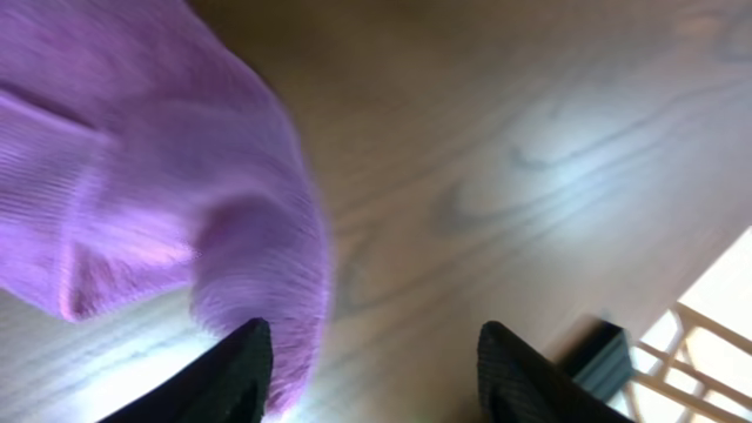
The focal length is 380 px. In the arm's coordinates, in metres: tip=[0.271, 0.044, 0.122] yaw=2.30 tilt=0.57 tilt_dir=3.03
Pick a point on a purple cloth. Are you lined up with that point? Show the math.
Purple cloth: at (158, 200)
Going straight down, the gripper lands at: (271, 258)
Error right in the image ≈ -0.054 m
Error up in the image ≈ 0.034 m
Image right, in the arm's axes = (cos(yaw), sin(yaw)) = (cos(2.30), sin(2.30)) = (-0.666, 0.746)
Image up, in the arm's axes = (-sin(yaw), cos(yaw)) = (-0.746, -0.666)
Move = error right × image right + error up × image up = -0.054 × (-0.666, 0.746) + 0.034 × (-0.746, -0.666) = (0.011, -0.063) m
New position = tip + move = (0.271, 0.044) + (0.011, -0.063) = (0.282, -0.019) m
Length of the move = √(0.011² + (-0.063)²) = 0.064 m
Lined up (within 0.02 m)? 0.064 ≥ 0.02, so no
